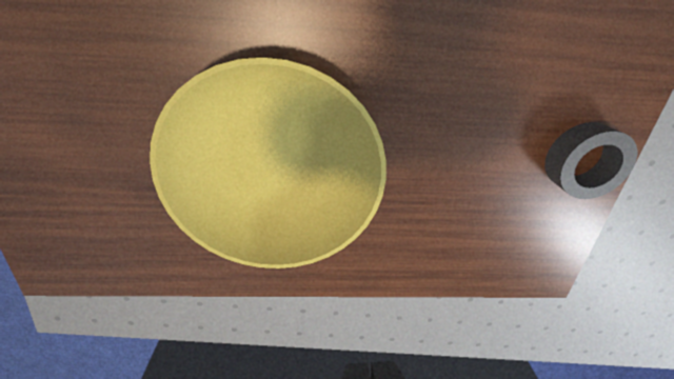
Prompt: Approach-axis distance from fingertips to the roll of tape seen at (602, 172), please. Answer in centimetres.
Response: Approximately 15.0 cm.

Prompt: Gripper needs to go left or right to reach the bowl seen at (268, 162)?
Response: Going by the photo, left.

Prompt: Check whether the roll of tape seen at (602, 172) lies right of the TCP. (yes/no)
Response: yes

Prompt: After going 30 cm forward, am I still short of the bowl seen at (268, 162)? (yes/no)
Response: no

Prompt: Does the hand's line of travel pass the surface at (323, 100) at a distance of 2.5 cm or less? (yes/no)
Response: no

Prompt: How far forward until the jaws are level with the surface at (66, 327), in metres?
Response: The surface at (66, 327): 0.167 m.

